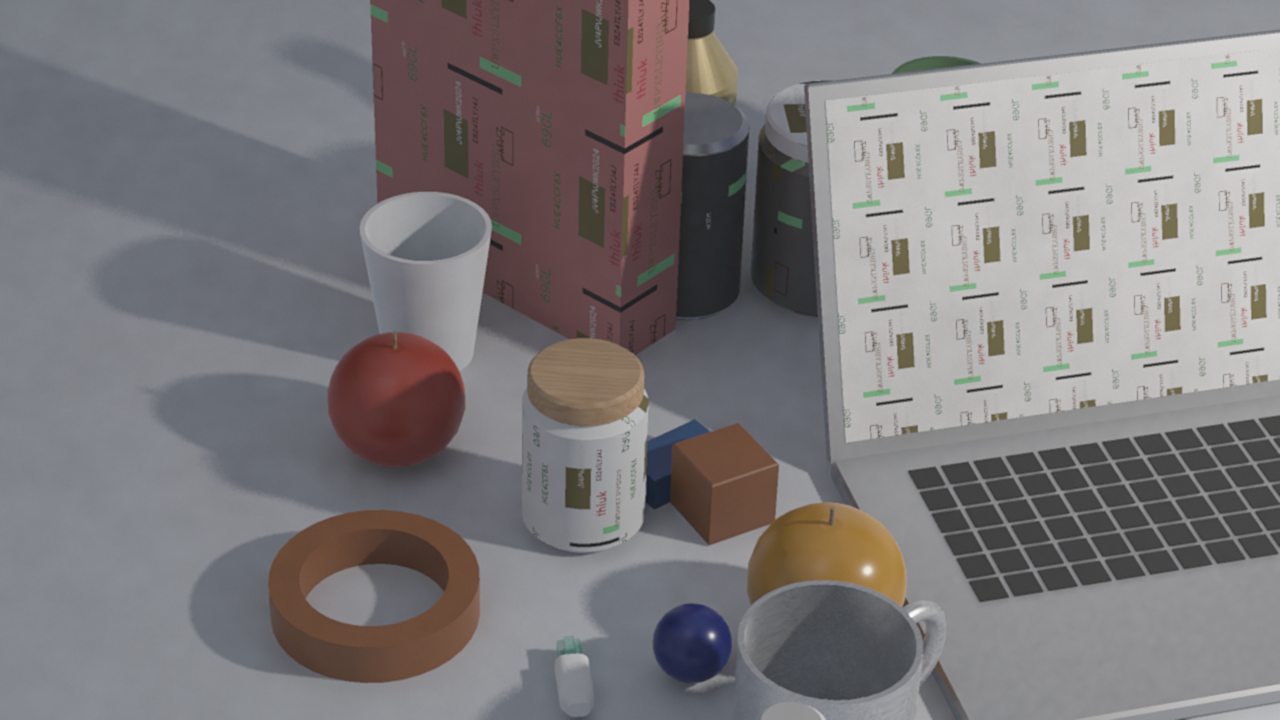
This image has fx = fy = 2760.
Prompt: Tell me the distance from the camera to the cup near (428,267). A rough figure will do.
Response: ~1.5 m.

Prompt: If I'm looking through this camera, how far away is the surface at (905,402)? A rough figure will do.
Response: ~1.5 m.

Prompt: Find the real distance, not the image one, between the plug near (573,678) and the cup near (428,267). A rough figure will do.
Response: ~0.3 m.

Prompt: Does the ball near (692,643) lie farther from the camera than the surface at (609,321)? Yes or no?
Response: No.

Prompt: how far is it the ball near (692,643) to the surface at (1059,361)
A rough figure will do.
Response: ~0.3 m.

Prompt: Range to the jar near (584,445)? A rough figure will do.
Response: ~1.4 m.

